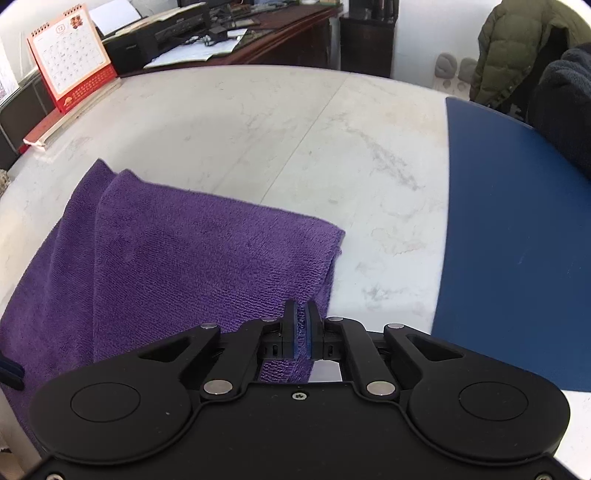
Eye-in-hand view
What's the distance to the blue mat at (517, 240) from the camera position?
(A) 0.113 m
(B) 0.192 m
Answer: B
What's the depth of the surface at (225, 117) in this frame?
(A) 0.814 m
(B) 0.327 m
(C) 1.285 m
(D) 0.516 m
Answer: B
Give the 3D distance separating the surface at (330, 52) and the blue mat at (517, 240).
(A) 0.938 m
(B) 1.714 m
Answer: B
What's the distance from my viewpoint to the surface at (373, 102)?
(A) 0.326 m
(B) 0.203 m
(C) 0.126 m
Answer: A
How much is the distance from the surface at (73, 191) to the surface at (153, 277)?
(A) 2.008 m
(B) 0.484 m
(C) 0.238 m
(D) 0.986 m
Answer: C
how far is it the surface at (434, 81) to the surface at (373, 102)
(A) 1.535 m
(B) 0.469 m
(C) 2.777 m
(D) 0.849 m
Answer: A
Is the surface at (330, 52) less than 3 m from the camera?
(A) Yes
(B) No
Answer: A
